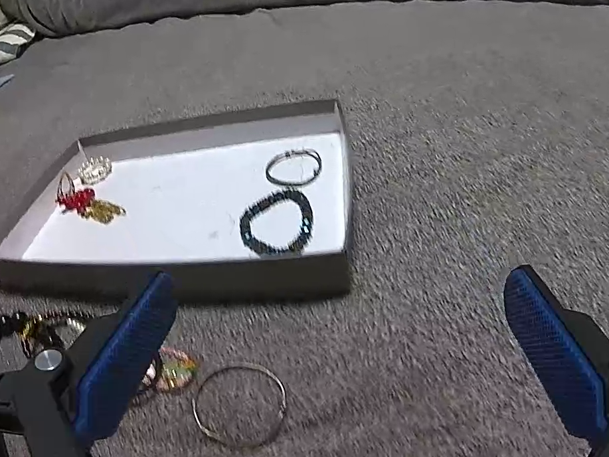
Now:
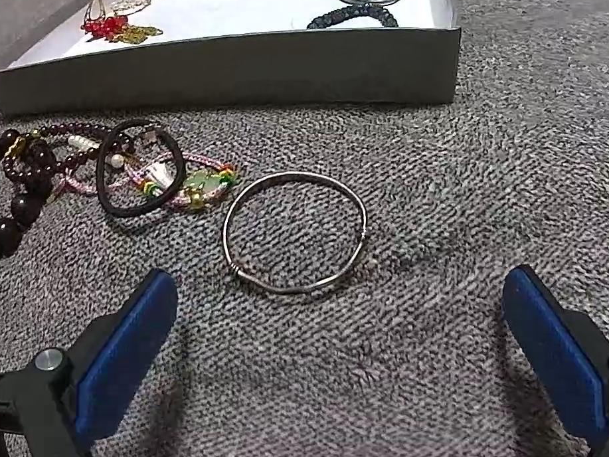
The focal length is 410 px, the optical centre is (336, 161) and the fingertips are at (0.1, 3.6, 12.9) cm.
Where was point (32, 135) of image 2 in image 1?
[39, 320]
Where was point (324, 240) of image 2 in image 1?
[259, 410]
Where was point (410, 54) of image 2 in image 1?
[310, 272]
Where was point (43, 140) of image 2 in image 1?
[47, 324]
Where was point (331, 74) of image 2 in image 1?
[256, 284]
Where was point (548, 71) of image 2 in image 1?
[436, 245]
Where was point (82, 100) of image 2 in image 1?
[71, 290]
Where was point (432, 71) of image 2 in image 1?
[329, 278]
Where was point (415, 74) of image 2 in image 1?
[317, 281]
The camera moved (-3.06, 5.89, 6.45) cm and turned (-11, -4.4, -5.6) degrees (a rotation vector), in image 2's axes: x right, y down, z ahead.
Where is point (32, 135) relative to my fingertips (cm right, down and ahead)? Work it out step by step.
In image 1: (39, 320)
Lens distortion: too large to triangulate
Depth by eye ≈ 17.1 cm
Right of the camera ≈ -15.9 cm
Down from the camera ≈ -1.4 cm
From the fingertips = (right, down, depth) - fingertips = (-15.9, -1.4, 17.1) - (0.1, 3.6, 12.9) = (-16.0, -5.0, 4.2) cm
Between the fingers? no
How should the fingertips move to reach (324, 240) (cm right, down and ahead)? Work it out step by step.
In image 1: (259, 410)
Lens distortion: too large to triangulate
Depth by eye ≈ 13.4 cm
Right of the camera = (x - centre x) × depth / focal length = (324 - 336) × 13.4 / 410 = -0.4 cm
Down from the camera = (y - centre y) × depth / focal length = (240 - 161) × 13.4 / 410 = 2.6 cm
From the fingertips = (right, down, depth) - fingertips = (-0.4, 2.6, 13.4) - (0.1, 3.6, 12.9) = (-0.5, -1.0, 0.5) cm
Between the fingers? maybe
